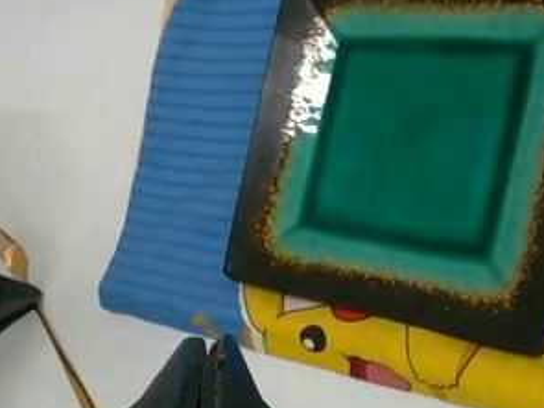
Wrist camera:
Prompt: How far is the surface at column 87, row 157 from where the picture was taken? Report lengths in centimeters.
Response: Roughly 60.5cm from the viewpoint.

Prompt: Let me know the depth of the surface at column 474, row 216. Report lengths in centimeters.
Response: 40.6cm, roughly.

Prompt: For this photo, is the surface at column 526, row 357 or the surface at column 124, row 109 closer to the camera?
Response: The surface at column 526, row 357 is the nearer one.

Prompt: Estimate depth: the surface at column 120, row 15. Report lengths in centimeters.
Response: That's 61.1cm.

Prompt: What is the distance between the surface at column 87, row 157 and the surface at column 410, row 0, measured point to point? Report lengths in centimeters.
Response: Estimated: 29.6cm.

